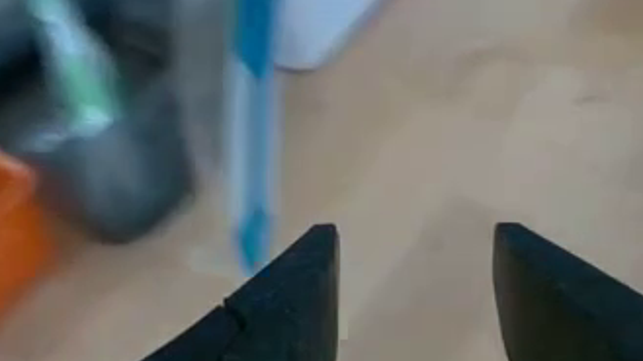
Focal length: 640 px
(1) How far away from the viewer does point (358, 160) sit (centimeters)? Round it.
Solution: 34 centimeters.
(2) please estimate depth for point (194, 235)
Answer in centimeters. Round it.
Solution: 33 centimeters.
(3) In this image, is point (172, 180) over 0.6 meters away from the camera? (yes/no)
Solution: No.
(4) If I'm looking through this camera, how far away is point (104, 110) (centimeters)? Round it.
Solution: 36 centimeters.
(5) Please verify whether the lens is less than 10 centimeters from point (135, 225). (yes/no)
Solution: No.
